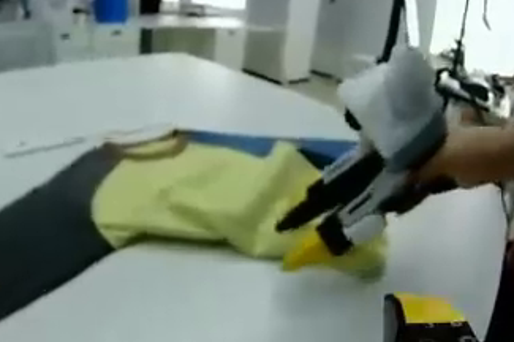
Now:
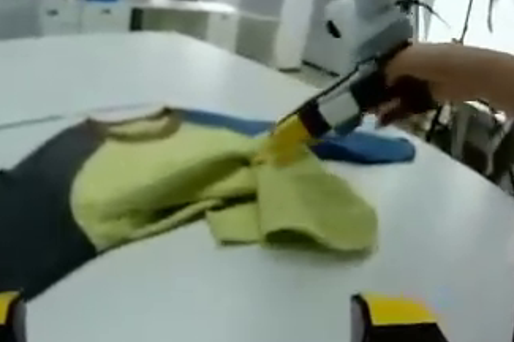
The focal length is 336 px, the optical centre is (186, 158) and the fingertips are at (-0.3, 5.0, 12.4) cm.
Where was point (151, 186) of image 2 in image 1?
[164, 200]
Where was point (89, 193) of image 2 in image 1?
[109, 208]
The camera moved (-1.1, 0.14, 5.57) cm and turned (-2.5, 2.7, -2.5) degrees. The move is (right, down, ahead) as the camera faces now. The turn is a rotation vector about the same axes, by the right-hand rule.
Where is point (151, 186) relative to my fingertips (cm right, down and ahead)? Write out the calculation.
In image 1: (164, 200)
Lens distortion: small
Without the rotation = (164, 200) rotated by (2.5, -2.7, 2.5) degrees = (147, 184)
Shift in x = 147 - 151 = -4 px, too small to triangulate
Depth by eye ≈ 28.6 cm
Right of the camera = (x - centre x) × depth / focal length = (151 - 186) × 28.6 / 336 = -3.0 cm
Down from the camera = (y - centre y) × depth / focal length = (186 - 158) × 28.6 / 336 = 2.4 cm
From the fingertips = (right, down, depth) - fingertips = (-3.0, 2.4, 28.6) - (-0.3, 5.0, 12.4) = (-2.7, -2.6, 16.2) cm
Would closing now pinch that exact spot? no
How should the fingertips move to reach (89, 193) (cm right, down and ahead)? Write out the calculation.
In image 1: (109, 208)
Lens distortion: small
Without the rotation = (109, 208) rotated by (2.5, -2.7, 2.5) degrees = (91, 190)
Shift in y = 190 - 193 = -3 px, too small to triangulate
Depth by eye ≈ 30.0 cm
Right of the camera ≈ -8.9 cm
Down from the camera ≈ 3.3 cm
From the fingertips = (right, down, depth) - fingertips = (-8.9, 3.3, 30.0) - (-0.3, 5.0, 12.4) = (-8.6, -1.7, 17.6) cm
Would closing now pinch that exact spot? no
